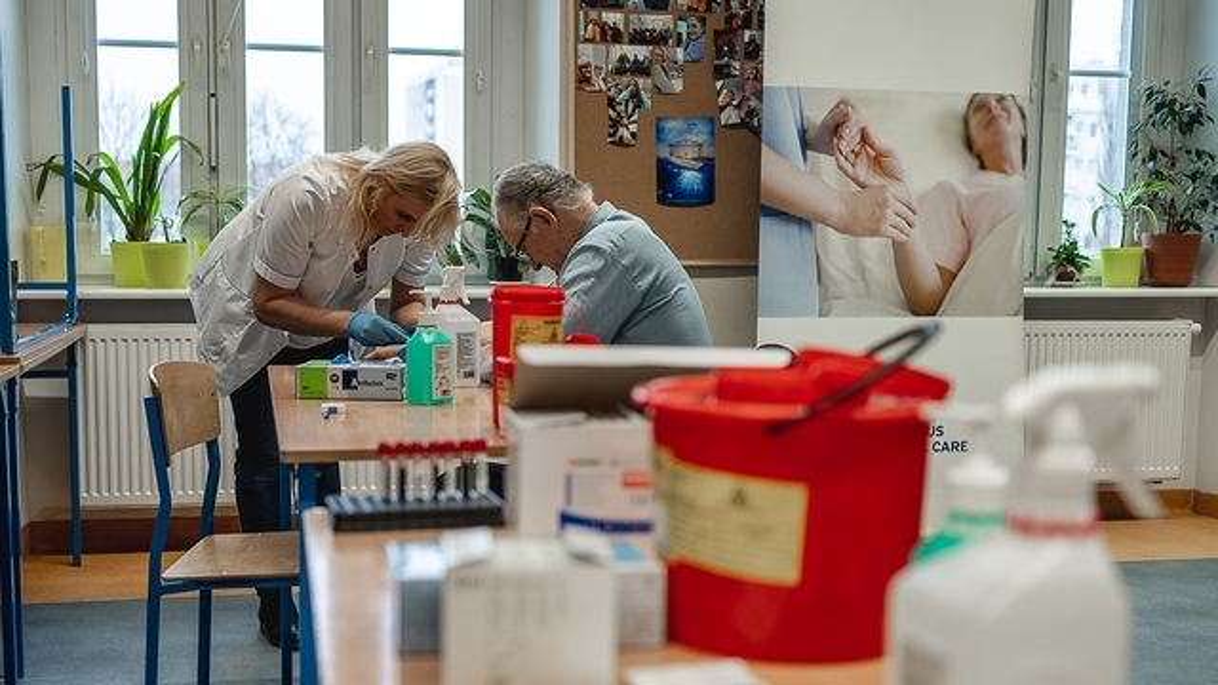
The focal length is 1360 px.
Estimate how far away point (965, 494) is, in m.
0.83
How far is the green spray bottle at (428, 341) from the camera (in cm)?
252.0
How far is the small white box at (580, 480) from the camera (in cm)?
119.5
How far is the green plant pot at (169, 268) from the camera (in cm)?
435.9
